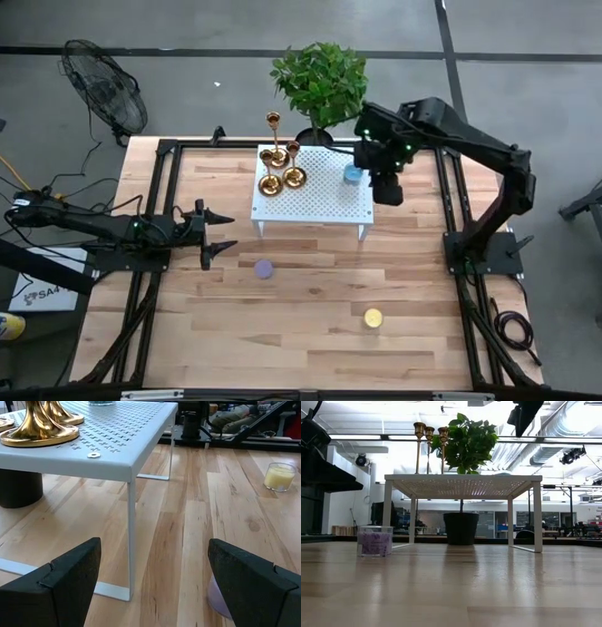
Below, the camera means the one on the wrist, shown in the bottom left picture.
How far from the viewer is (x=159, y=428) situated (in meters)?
0.22

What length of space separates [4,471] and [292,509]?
508 mm

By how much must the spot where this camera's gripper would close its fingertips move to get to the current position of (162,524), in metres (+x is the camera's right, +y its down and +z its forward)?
(0.014, -0.002, 0.225)

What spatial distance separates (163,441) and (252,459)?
0.28 meters

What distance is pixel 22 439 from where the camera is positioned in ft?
0.53

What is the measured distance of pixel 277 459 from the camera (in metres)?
0.59

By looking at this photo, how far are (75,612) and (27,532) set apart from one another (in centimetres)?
29.2

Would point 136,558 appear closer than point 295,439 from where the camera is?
Yes

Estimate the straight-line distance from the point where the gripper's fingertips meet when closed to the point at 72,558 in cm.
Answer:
4.8

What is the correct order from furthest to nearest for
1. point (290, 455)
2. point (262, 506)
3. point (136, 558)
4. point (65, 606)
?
point (290, 455), point (262, 506), point (136, 558), point (65, 606)

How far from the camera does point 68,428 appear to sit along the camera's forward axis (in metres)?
0.18

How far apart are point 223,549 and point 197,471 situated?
0.44m

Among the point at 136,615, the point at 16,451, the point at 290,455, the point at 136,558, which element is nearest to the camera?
the point at 16,451

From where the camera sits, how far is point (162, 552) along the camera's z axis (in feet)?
0.94

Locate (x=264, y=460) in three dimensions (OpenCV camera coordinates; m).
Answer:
(0.319, -0.151, 0.586)

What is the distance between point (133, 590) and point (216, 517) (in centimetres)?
19.7

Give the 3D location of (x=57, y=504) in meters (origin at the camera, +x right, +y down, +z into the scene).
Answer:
(-0.177, -0.017, 0.376)

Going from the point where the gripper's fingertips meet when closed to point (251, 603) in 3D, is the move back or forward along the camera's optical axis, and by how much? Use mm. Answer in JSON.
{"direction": "back", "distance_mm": 33}

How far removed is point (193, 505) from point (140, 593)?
207mm

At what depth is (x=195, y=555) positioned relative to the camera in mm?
283

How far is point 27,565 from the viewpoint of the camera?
0.846ft

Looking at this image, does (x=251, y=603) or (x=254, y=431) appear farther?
(x=254, y=431)

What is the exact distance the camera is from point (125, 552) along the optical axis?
0.933 feet

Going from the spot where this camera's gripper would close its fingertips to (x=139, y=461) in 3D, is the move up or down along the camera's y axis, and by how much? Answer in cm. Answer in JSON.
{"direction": "up", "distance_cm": 5.9}

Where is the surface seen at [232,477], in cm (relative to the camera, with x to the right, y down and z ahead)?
(19.2, -8.6, 48.8)

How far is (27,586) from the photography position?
56 mm

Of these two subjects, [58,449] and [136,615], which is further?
[136,615]
